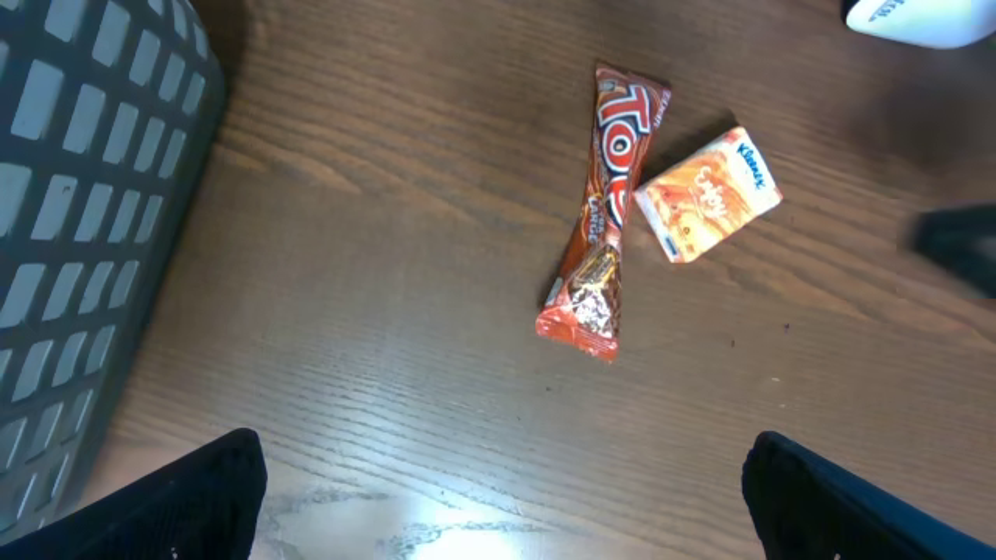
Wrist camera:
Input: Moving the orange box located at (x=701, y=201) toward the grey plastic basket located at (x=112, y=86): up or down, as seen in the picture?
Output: up
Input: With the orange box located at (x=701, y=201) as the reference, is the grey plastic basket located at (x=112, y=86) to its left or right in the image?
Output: left
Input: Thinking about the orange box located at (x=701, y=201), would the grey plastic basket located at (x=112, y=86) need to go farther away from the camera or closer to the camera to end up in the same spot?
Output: farther
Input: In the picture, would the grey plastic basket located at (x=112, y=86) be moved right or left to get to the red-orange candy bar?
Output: right
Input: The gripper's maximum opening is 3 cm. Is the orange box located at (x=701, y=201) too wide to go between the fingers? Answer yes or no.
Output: yes
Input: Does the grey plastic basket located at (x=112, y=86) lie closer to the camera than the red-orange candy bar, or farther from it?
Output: closer
